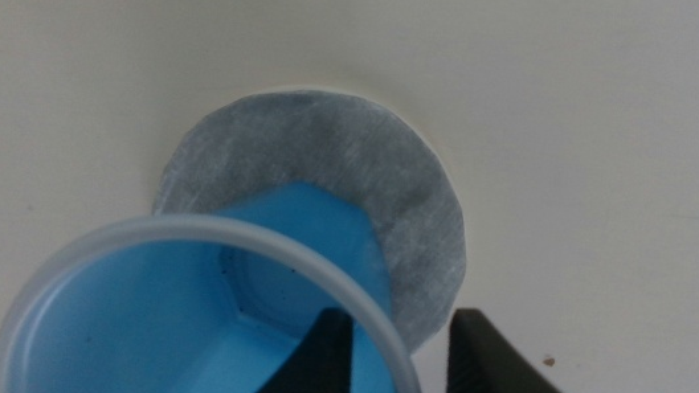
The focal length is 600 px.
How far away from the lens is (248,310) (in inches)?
6.68

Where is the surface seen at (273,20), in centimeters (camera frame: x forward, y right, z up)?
(16.8, -2.1, 4.9)

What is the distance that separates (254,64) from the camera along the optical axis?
6.71 inches

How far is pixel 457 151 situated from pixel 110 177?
104 millimetres

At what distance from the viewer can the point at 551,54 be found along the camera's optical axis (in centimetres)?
16.1

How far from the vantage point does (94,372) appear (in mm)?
138

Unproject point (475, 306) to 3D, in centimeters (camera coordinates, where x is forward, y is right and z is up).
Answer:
(18.0, 3.8, -3.3)

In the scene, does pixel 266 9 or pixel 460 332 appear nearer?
pixel 460 332

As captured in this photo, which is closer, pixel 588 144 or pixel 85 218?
pixel 588 144

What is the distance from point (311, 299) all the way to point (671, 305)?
10.4cm

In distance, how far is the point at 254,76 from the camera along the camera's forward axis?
0.171 meters

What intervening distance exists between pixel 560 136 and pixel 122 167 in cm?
12.8

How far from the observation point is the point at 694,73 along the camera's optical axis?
15.7 centimetres

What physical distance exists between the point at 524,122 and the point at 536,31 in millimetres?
25

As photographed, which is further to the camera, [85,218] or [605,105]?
[85,218]

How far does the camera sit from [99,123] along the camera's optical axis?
0.180 metres

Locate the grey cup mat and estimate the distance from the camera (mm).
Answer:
[340, 154], 169 mm

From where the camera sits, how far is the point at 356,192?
0.562 feet
